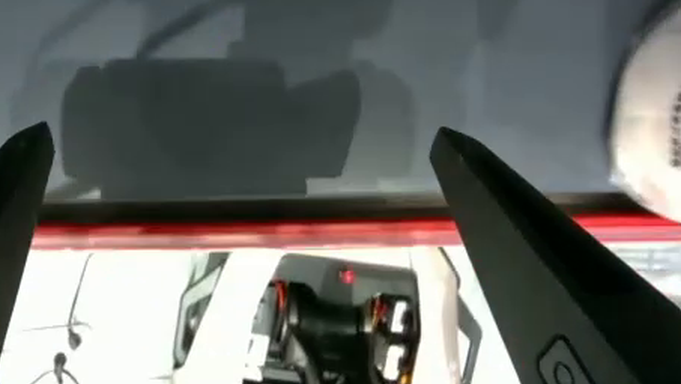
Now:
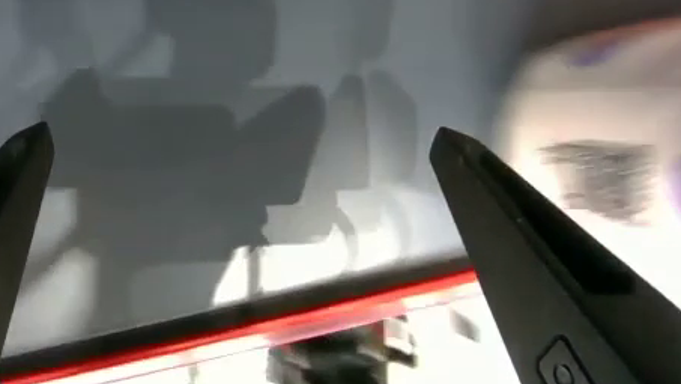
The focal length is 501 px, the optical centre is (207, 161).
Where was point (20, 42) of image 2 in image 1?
out of view
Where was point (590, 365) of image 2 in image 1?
on the gripper
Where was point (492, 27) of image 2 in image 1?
out of view
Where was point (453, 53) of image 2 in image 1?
out of view
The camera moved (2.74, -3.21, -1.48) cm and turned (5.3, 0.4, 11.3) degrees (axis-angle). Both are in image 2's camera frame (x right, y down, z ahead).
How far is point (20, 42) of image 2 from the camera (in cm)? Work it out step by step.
Same point in image 1: out of view, so can't triangulate
Depth ~ 18.2 cm
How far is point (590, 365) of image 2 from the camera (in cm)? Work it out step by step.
Same point in image 1: it moves with the camera, so can't triangulate
Depth ~ 7.7 cm
